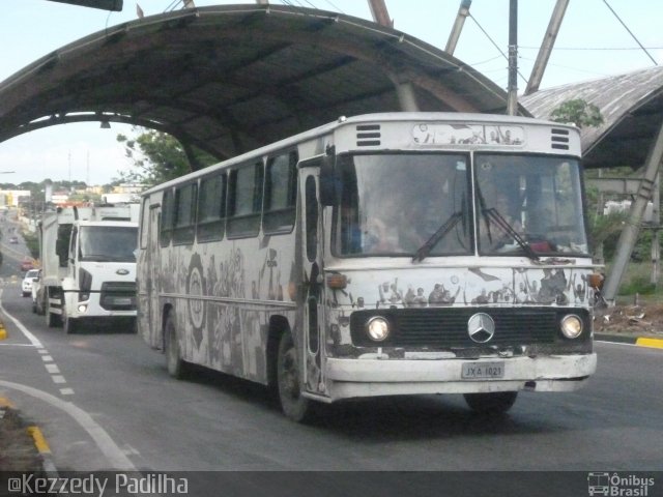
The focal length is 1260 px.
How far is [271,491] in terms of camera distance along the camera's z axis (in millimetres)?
8867

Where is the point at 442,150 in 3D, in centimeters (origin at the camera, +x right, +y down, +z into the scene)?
(98, -86, 1103)

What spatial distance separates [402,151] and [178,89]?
90.8 feet

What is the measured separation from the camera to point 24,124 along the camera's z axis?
41.8m

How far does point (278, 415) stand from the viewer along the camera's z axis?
1319 cm

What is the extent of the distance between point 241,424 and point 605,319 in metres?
16.3

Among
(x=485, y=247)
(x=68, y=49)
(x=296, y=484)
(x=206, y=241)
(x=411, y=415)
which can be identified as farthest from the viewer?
(x=68, y=49)

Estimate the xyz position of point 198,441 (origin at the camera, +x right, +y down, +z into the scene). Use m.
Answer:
(-1.20, 1.74, 11.31)

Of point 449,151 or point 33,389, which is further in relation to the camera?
point 33,389

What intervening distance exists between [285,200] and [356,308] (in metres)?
2.09

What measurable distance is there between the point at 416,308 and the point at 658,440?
7.83 ft

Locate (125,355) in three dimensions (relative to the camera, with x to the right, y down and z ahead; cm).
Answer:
(-369, 192, 2250)

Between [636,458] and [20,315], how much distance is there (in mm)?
34993

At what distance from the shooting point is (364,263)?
10.7m

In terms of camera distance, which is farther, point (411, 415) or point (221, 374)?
point (221, 374)

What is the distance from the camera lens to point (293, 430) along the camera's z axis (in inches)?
472

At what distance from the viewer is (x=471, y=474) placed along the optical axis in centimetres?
932

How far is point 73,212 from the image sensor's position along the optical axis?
33094 mm

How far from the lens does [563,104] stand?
105 ft

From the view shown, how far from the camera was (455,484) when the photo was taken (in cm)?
898

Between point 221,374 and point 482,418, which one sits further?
point 221,374

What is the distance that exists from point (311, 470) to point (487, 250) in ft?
8.47

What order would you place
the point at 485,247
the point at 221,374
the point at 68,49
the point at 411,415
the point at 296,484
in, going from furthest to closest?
the point at 68,49 > the point at 221,374 > the point at 411,415 > the point at 485,247 > the point at 296,484
